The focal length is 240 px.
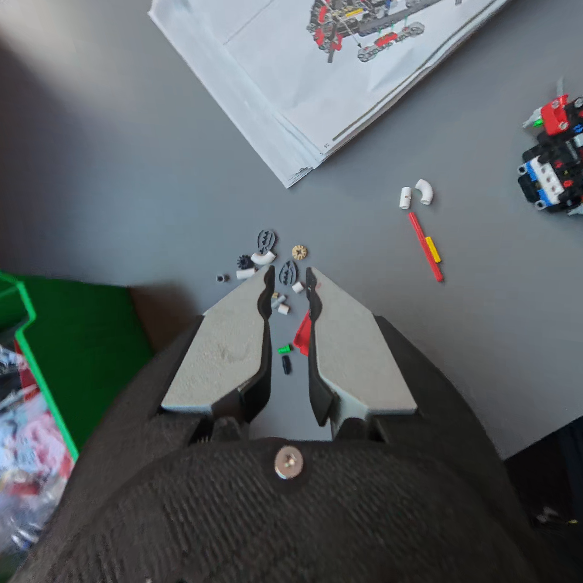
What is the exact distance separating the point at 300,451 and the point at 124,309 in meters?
0.213

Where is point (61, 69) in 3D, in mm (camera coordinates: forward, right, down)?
(214, -202, -194)

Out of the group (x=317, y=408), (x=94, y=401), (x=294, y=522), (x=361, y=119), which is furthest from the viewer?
(x=361, y=119)

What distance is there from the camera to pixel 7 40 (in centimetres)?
21.4

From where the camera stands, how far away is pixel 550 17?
0.198 meters

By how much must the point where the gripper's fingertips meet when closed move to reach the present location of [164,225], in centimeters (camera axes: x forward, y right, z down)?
(6.7, -11.3, -4.4)

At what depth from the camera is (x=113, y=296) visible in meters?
0.198

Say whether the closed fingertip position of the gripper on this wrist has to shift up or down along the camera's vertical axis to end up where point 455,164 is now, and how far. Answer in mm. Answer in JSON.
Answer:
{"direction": "up", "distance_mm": 93}

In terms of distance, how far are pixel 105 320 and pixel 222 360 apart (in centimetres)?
15.5

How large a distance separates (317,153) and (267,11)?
0.124m

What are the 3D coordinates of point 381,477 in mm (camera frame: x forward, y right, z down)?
(48, 18, 36)

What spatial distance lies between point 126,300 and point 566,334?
38.2cm

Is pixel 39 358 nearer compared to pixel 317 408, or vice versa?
pixel 317 408

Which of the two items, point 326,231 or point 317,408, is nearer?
point 317,408

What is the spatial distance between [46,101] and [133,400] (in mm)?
303

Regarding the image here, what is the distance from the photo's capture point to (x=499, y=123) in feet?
0.670

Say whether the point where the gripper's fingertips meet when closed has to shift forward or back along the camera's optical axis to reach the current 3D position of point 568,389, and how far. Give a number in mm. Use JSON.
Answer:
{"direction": "forward", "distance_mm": 61}

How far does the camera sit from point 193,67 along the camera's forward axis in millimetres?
210

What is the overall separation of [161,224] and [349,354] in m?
0.211

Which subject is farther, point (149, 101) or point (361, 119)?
point (149, 101)

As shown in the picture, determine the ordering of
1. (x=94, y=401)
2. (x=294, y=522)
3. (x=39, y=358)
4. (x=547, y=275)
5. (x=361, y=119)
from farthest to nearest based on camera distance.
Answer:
(x=547, y=275)
(x=361, y=119)
(x=94, y=401)
(x=39, y=358)
(x=294, y=522)

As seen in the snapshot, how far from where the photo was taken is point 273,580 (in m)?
0.037

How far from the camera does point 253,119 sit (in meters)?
0.210

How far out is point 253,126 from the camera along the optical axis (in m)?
0.211

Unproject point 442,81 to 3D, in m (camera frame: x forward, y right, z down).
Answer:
(0.204, 0.126, -0.175)

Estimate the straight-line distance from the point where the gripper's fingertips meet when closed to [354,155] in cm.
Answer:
12.9

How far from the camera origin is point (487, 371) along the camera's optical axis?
0.215 meters
